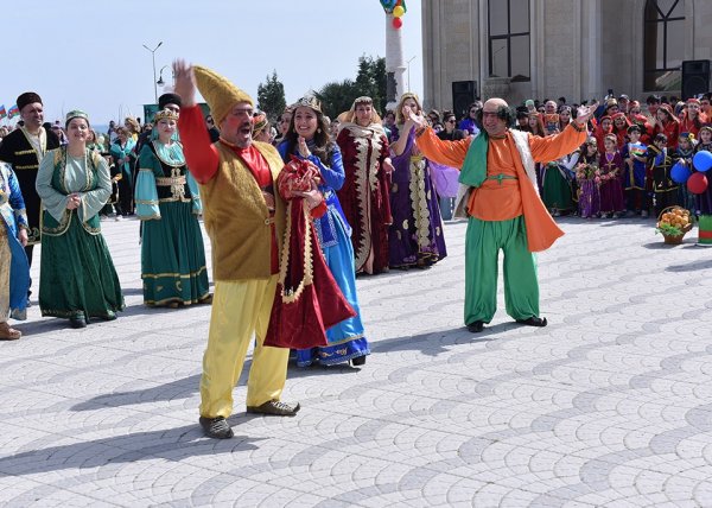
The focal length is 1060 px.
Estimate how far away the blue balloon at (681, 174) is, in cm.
1420.3
